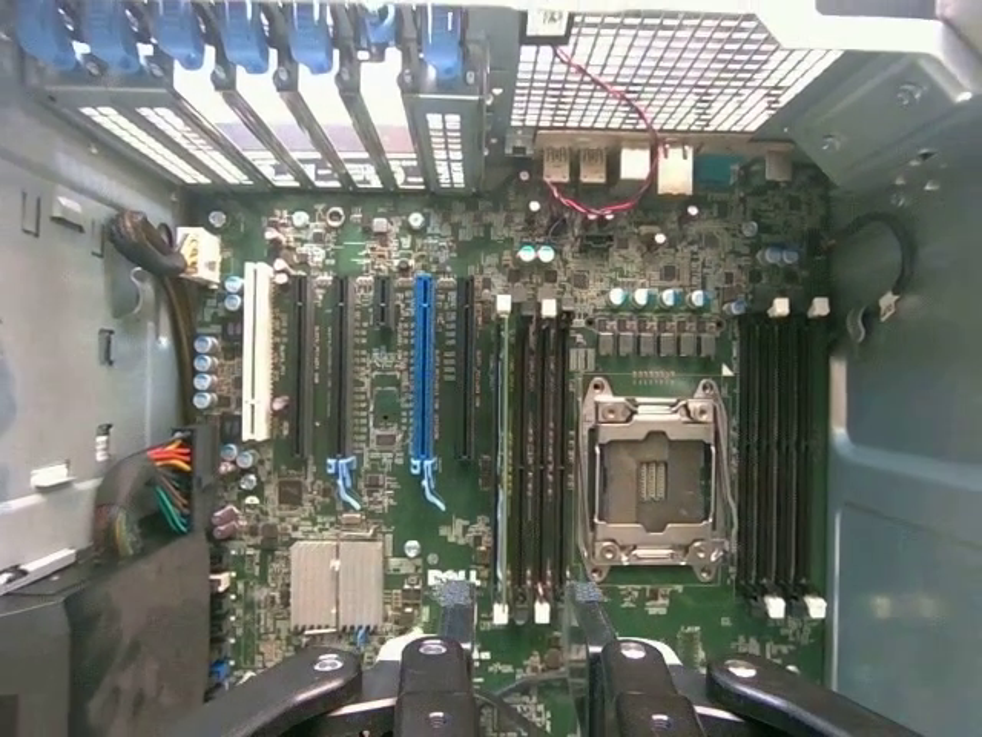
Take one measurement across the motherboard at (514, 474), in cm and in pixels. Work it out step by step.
Real span ≈ 25.5 cm
Endpoints: (508, 182), (519, 676)
Span in pixels = √((519 - 508)² + (676 - 182)²) = 494 px
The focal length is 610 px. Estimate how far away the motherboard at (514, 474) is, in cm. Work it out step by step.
Depth = focal length × real span / span in pixels = 610 × 25.5 / 494 = 31.5 cm
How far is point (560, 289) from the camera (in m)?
0.312
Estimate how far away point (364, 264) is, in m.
0.310
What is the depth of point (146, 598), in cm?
22.9
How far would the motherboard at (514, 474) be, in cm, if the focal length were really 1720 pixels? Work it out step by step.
Depth = focal length × real span / span in pixels = 1720 × 25.5 / 494 = 88.8 cm
